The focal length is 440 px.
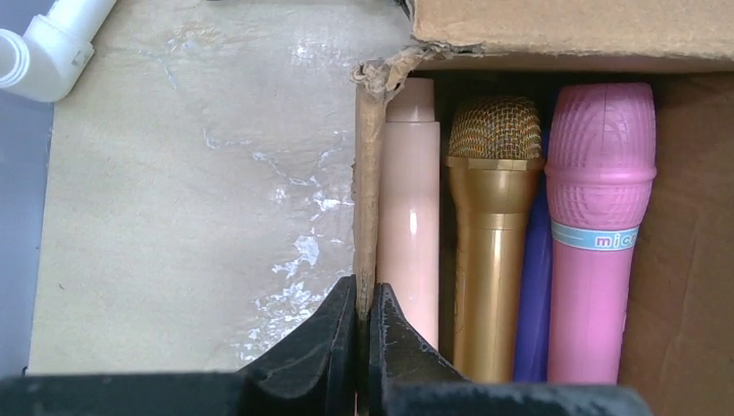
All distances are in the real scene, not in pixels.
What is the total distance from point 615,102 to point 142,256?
0.299 m

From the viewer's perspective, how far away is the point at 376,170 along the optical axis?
0.114 metres

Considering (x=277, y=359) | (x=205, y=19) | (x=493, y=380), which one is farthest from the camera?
(x=205, y=19)

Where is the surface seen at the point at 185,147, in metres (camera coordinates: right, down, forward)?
(-0.124, -0.041, 0.307)

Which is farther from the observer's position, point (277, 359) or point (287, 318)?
point (287, 318)

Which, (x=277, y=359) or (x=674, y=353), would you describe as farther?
(x=674, y=353)

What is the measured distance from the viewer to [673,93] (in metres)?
0.174

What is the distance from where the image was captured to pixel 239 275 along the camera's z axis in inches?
12.11

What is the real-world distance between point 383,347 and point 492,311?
0.460 ft

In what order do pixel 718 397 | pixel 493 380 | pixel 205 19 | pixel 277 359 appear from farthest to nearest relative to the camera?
pixel 205 19 → pixel 493 380 → pixel 718 397 → pixel 277 359

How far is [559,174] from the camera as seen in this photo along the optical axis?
0.617 feet

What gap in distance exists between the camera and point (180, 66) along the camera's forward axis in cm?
30.6

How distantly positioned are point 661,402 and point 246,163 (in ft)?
0.890

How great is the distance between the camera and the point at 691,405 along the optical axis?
6.79 inches

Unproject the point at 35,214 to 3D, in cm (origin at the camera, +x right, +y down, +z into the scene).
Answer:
(-22.8, 0.5, 31.2)

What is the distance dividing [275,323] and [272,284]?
2.7 centimetres

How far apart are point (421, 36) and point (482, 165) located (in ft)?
0.344

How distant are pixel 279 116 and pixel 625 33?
0.231m

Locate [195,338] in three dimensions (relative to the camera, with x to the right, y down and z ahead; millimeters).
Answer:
(-119, 90, 309)

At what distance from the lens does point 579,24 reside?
4.43 inches

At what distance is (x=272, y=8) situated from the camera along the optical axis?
0.304 metres

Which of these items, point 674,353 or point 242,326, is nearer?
point 674,353

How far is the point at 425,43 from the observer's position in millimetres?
104
